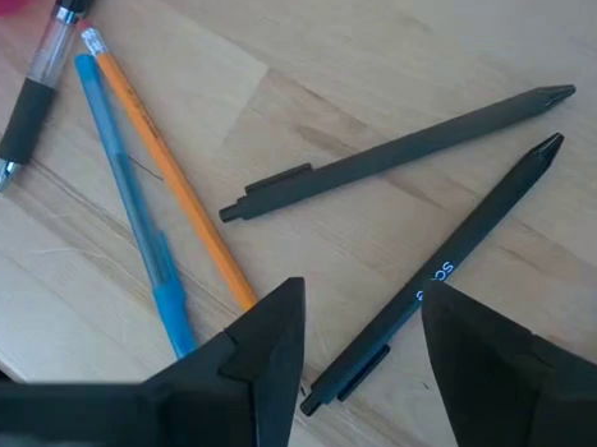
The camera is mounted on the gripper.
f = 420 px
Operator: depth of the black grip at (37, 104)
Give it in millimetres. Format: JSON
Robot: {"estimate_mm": 201}
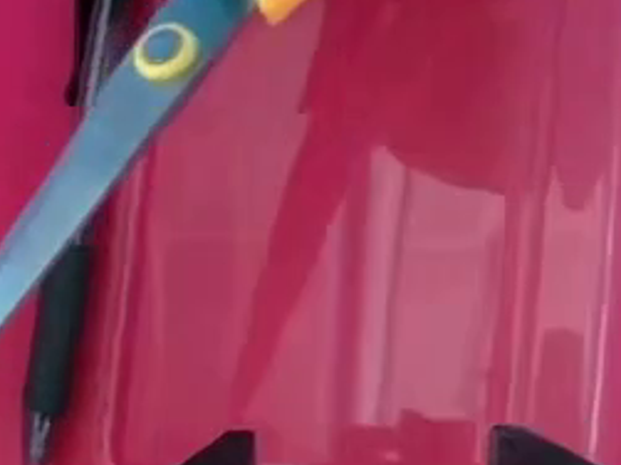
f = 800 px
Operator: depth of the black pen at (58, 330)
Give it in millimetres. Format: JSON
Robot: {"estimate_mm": 182}
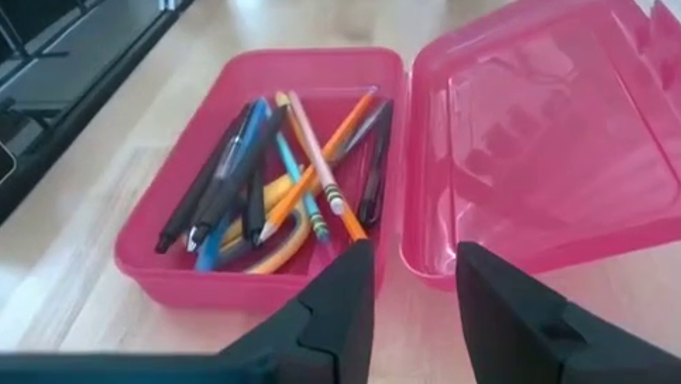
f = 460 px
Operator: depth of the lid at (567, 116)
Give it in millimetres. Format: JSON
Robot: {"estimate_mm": 235}
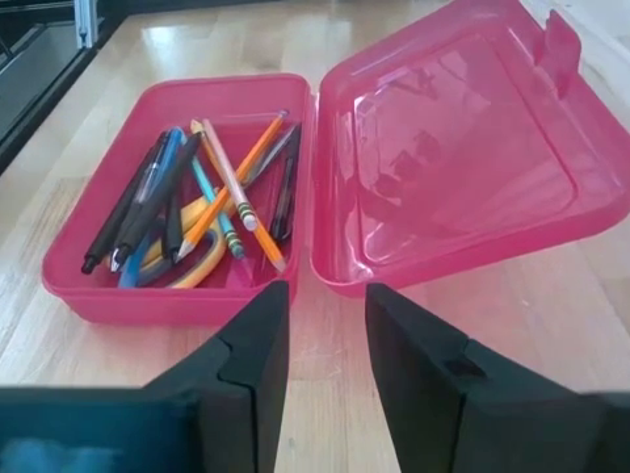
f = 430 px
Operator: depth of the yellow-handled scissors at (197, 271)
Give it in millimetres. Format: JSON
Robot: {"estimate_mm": 240}
